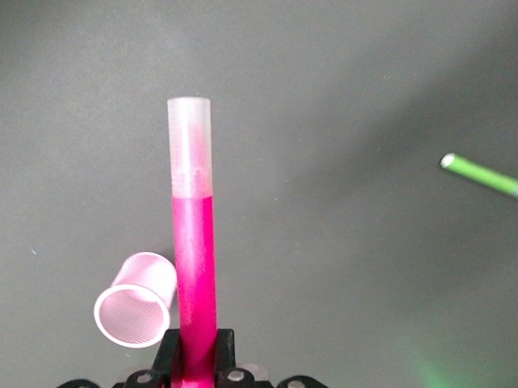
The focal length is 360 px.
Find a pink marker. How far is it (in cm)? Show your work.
Pixel: (189, 133)
Endpoints: (175, 260), (213, 259)
Apparent size = sqrt((213 - 175)^2 + (260 - 259)^2) = 38 px
True size: about 1.5 cm
Distance = focal length * true size / apparent size = 360 * 1.5 / 38 = 14.2 cm
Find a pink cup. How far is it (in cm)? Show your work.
Pixel: (131, 314)
Endpoints: (113, 342), (168, 260)
Apparent size = sqrt((168 - 113)^2 + (342 - 260)^2) = 99 px
True size: about 12.6 cm
Distance = focal length * true size / apparent size = 360 * 12.6 / 99 = 45.8 cm
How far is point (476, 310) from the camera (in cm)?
52.7
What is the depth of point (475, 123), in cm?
43.2
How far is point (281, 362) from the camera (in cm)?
57.6
